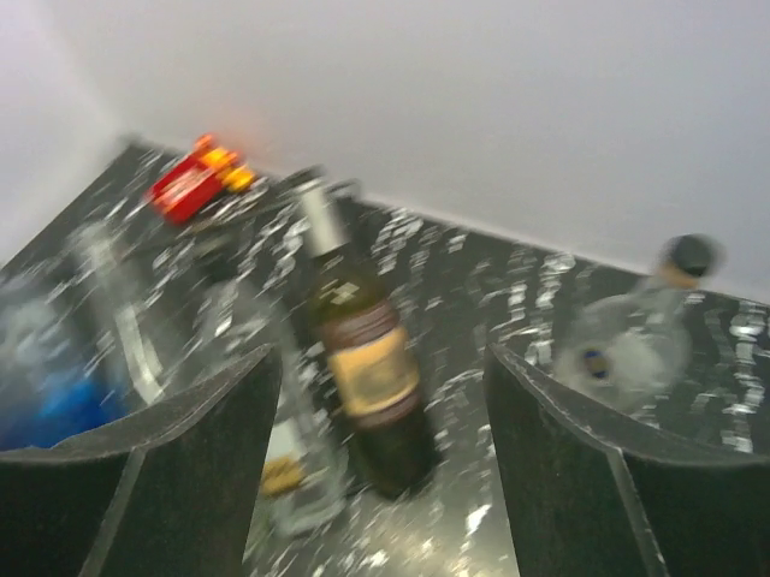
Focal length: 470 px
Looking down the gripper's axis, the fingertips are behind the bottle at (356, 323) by 14.7 centimeters.
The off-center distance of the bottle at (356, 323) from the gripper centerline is 2.2 centimeters to the left.
